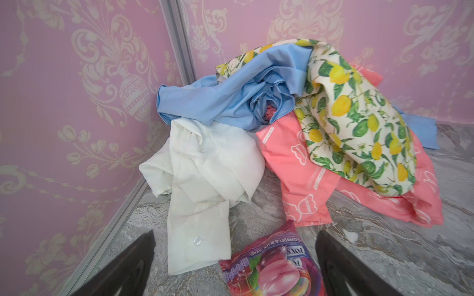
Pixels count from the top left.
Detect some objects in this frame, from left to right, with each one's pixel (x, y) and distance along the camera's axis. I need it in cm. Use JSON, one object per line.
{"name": "white shirt", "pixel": [207, 170], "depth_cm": 29.3}
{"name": "light blue shirt", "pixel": [272, 77], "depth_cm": 27.1}
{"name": "pink cloth", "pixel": [306, 186], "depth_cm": 25.1}
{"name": "lemon print cloth", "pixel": [350, 130], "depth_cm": 20.2}
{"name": "pink cloth", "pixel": [374, 78], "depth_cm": 39.7}
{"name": "light blue shirt", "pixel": [425, 128], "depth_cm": 37.6}

